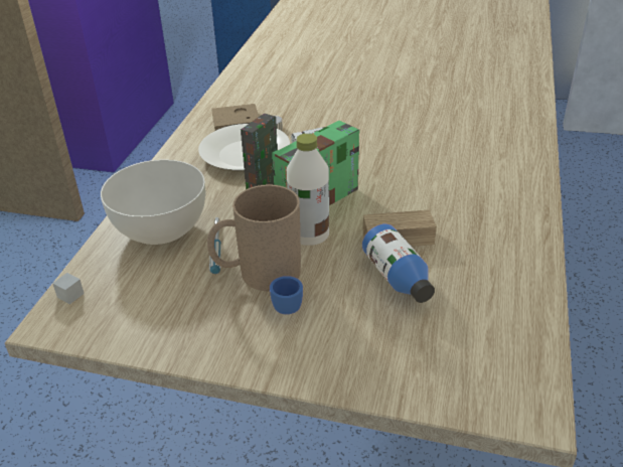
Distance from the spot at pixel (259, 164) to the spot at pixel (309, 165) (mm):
136
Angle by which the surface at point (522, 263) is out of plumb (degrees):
90
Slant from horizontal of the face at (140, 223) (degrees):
86
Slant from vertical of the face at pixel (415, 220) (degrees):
90
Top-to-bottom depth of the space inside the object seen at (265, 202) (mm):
121
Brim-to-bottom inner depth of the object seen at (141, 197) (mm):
83
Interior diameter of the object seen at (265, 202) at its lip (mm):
86
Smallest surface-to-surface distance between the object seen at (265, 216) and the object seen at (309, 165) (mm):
32
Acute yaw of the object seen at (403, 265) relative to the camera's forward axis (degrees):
22
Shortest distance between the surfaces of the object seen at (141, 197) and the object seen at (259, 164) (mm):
71
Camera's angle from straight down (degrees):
53
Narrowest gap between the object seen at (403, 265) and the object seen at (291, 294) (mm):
115
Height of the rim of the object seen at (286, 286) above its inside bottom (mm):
29
